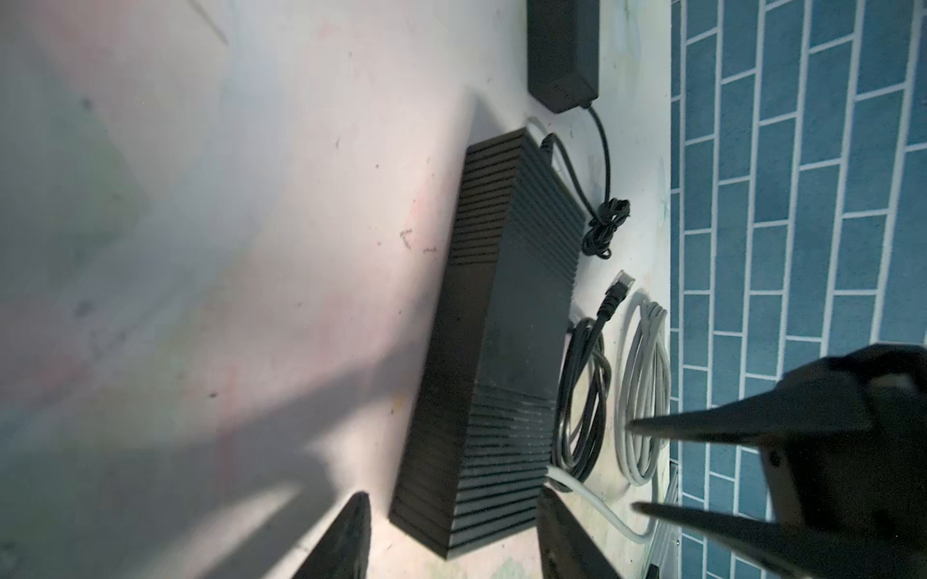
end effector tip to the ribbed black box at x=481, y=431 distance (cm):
2.5
